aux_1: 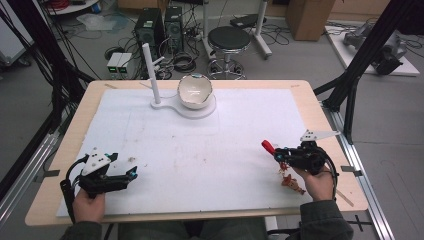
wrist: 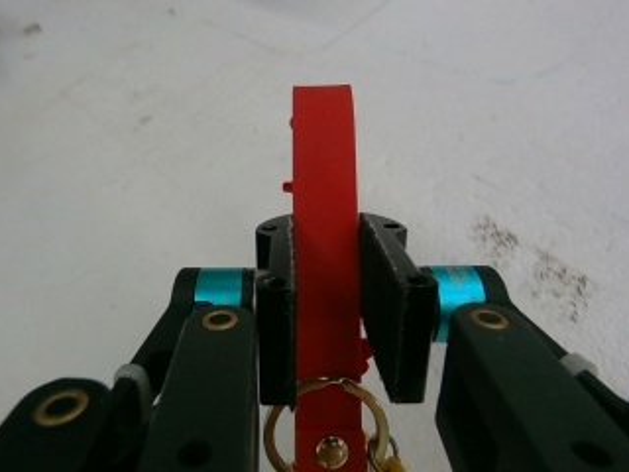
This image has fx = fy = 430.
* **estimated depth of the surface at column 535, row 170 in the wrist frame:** 20.3 cm
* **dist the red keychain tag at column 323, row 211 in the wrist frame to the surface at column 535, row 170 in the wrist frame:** 13.8 cm
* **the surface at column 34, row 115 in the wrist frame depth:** 30.3 cm
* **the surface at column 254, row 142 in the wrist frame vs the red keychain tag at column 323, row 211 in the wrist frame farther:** the surface at column 254, row 142 in the wrist frame
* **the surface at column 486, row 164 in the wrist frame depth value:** 21.0 cm
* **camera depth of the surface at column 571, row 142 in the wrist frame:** 21.0 cm
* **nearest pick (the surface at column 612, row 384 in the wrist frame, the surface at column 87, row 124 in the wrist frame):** the surface at column 612, row 384 in the wrist frame
